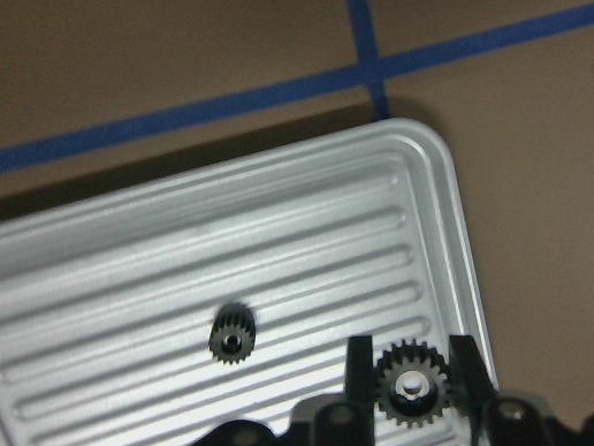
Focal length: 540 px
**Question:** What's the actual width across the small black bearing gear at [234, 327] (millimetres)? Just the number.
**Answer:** 21

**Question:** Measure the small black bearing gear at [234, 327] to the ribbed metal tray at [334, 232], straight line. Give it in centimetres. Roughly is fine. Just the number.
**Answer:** 7

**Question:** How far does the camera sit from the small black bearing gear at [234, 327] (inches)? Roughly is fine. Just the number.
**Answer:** 10

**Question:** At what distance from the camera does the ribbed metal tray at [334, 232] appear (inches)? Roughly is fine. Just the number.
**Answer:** 10

